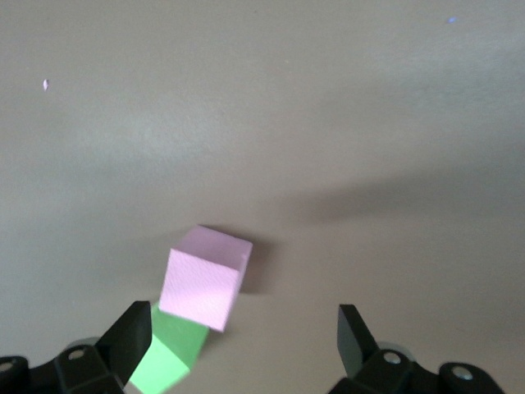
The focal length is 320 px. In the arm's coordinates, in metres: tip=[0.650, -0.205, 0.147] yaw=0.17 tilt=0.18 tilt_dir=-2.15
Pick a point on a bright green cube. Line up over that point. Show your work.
Bright green cube: pixel (164, 362)
Going straight down, the gripper lands at: (273, 229)
Offset right in the picture ≈ -0.097 m
Offset up in the picture ≈ -0.112 m
Picture right, in the arm's axes = (cos(yaw), sin(yaw)) = (cos(0.17), sin(0.17)) = (0.986, 0.169)
Picture up, in the arm's axes = (-sin(yaw), cos(yaw)) = (-0.169, 0.986)
Move = offset right · picture right + offset up · picture up = -0.097 · (0.986, 0.169) + (-0.112) · (-0.169, 0.986) = (-0.077, -0.127) m
Goal = tip + move = (0.650, -0.205) + (-0.077, -0.127) = (0.573, -0.332) m
Distance to move = √((-0.077)² + (-0.127)²) = 0.149 m
Lined up to begin with (within 0.02 m)? 0.149 ≥ 0.02, so no
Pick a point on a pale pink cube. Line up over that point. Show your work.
Pale pink cube: pixel (205, 277)
Going straight down, the gripper lands at: (273, 229)
Offset right in the picture ≈ -0.051 m
Offset up in the picture ≈ -0.023 m
Picture right, in the arm's axes = (cos(yaw), sin(yaw)) = (cos(0.17), sin(0.17)) = (0.986, 0.169)
Picture up, in the arm's axes = (-sin(yaw), cos(yaw)) = (-0.169, 0.986)
Move = offset right · picture right + offset up · picture up = -0.051 · (0.986, 0.169) + (-0.023) · (-0.169, 0.986) = (-0.046, -0.031) m
Goal = tip + move = (0.650, -0.205) + (-0.046, -0.031) = (0.604, -0.236) m
Distance to move = √((-0.046)² + (-0.031)²) = 0.055 m
Lined up to begin with (within 0.02 m)? 0.055 ≥ 0.02, so no
